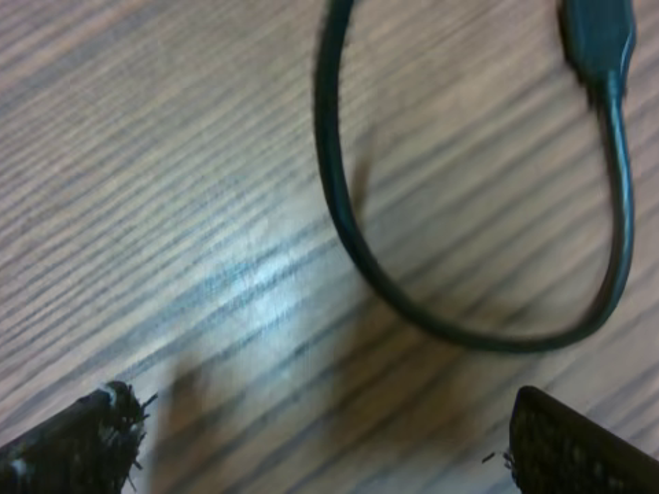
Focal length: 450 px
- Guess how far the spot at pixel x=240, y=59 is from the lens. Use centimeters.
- about 13.5 cm
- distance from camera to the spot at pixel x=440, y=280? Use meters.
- about 0.124 m
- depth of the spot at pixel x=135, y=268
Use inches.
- about 5.0 in
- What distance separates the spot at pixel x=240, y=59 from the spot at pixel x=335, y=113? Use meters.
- about 0.034 m
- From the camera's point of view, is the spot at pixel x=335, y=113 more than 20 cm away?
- no
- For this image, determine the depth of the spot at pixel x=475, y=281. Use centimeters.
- about 12.4 cm
